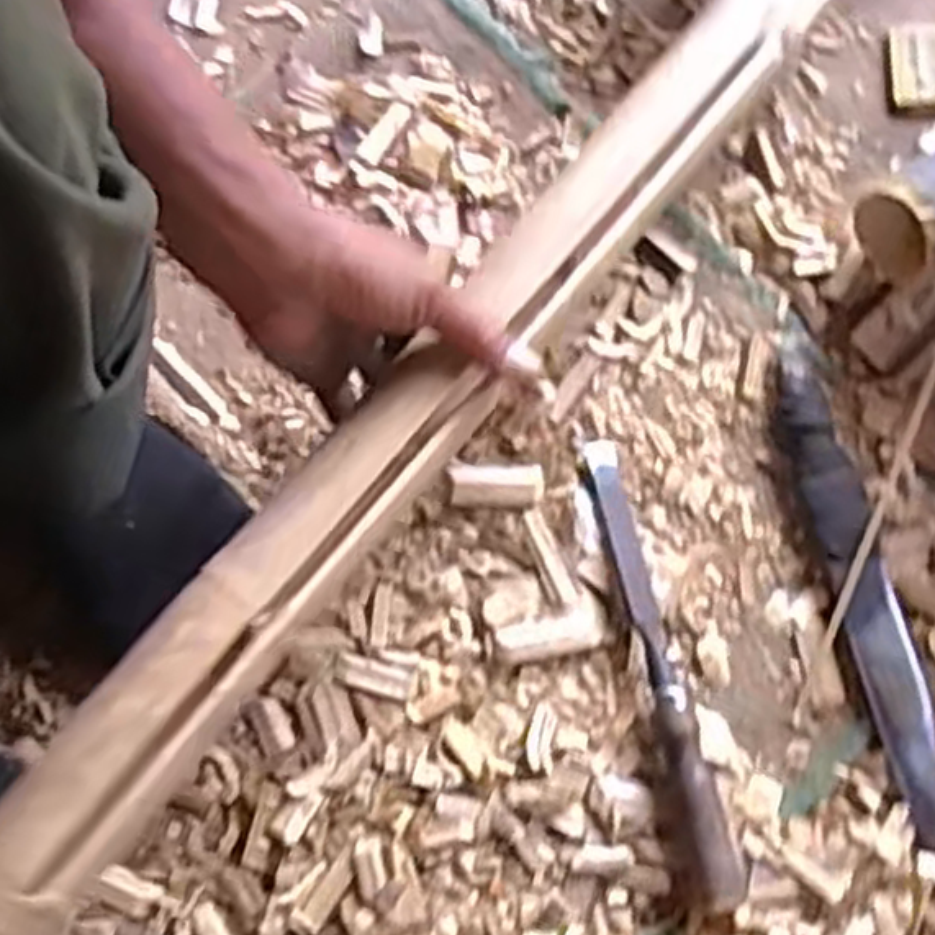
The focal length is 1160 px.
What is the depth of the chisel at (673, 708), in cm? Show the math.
Endpoints: (581, 448), (726, 916)
Physical size: about 25.6 cm
Apparent size = sqrt((726 - 581)^2 + (916 - 448)^2) = 490 px
Distance = focal length * physical size / apparent size = 1160 * 25.6 / 490 = 60.6 cm
